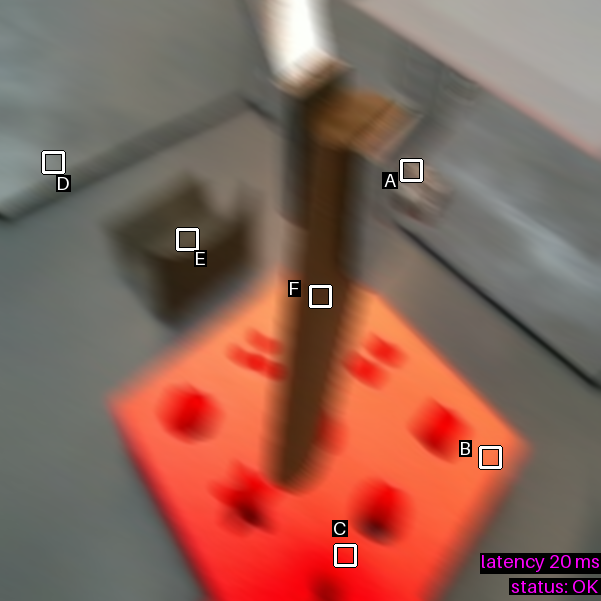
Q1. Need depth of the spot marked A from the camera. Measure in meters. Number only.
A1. 0.110

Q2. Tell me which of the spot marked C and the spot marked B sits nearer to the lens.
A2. spot marked C

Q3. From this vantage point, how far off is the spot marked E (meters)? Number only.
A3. 0.500

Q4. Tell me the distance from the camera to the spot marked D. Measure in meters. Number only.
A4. 0.538

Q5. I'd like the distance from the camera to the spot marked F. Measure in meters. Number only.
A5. 0.158

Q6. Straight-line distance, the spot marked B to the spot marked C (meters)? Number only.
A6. 0.129

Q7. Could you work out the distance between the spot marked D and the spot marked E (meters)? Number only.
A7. 0.195

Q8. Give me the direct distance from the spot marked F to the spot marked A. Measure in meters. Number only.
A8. 0.058

